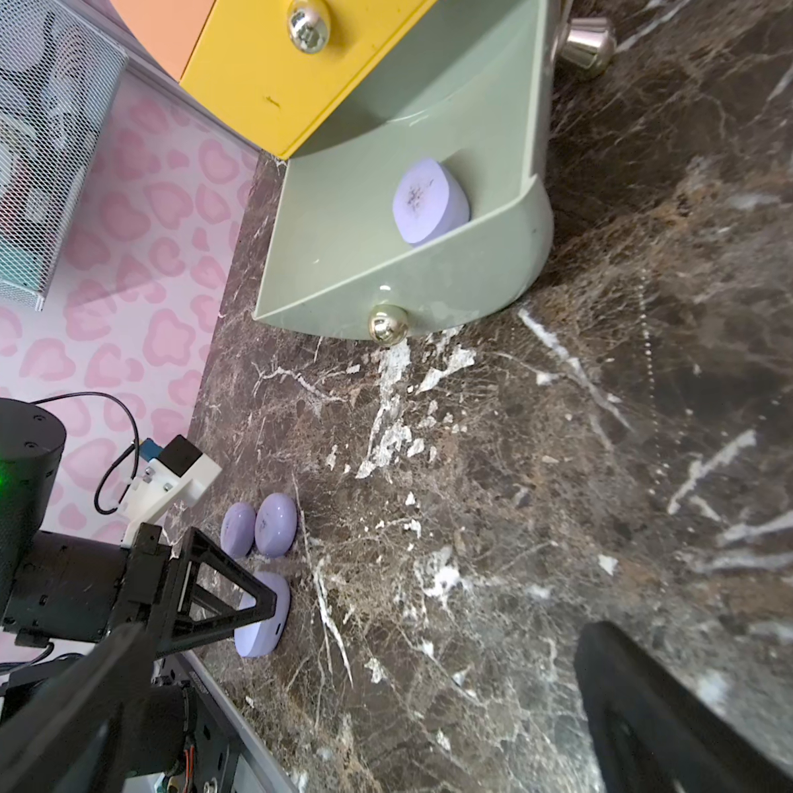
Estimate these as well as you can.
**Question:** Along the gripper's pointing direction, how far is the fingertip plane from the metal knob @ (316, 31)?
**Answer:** About 21 cm.

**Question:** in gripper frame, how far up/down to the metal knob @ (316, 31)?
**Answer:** 14 cm up.

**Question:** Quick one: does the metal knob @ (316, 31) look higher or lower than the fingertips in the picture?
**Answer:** Higher.

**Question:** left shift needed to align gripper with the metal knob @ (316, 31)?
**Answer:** yep

